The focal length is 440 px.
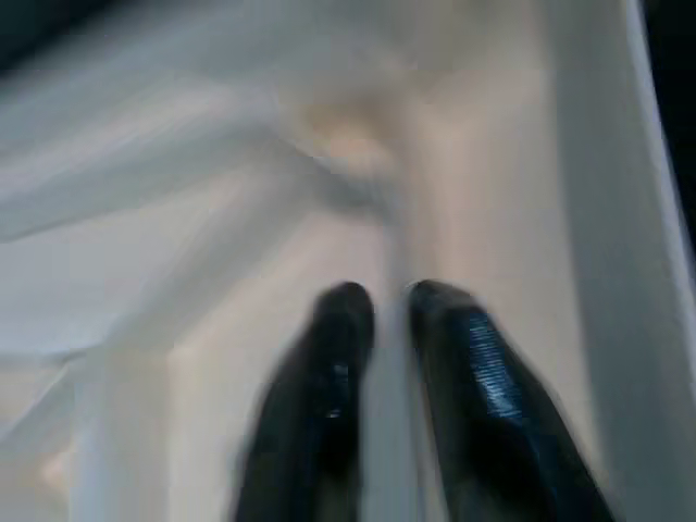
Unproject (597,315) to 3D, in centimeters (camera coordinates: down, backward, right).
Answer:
(1.2, -10.1, 5.6)

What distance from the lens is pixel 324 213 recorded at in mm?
133

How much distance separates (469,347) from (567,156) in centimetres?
7.6

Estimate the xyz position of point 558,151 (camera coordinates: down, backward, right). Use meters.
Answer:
(-0.030, -0.120, 0.055)

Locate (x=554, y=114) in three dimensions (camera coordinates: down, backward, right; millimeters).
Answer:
(-41, -121, 55)

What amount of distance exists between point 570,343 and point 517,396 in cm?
5.2

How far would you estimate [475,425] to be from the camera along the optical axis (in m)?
0.063

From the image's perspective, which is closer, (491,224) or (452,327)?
(452,327)

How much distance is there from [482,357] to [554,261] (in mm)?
58

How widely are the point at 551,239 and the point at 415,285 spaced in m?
0.044

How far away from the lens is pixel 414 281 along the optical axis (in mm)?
119

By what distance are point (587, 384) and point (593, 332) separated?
0.012 m

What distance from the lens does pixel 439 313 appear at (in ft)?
0.251

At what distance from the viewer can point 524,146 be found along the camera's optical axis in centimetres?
12.4

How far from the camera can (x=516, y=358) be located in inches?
2.64

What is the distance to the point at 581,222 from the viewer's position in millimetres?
113

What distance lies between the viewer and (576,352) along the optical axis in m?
0.102

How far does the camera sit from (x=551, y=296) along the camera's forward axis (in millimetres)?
110

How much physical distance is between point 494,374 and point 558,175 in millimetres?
76
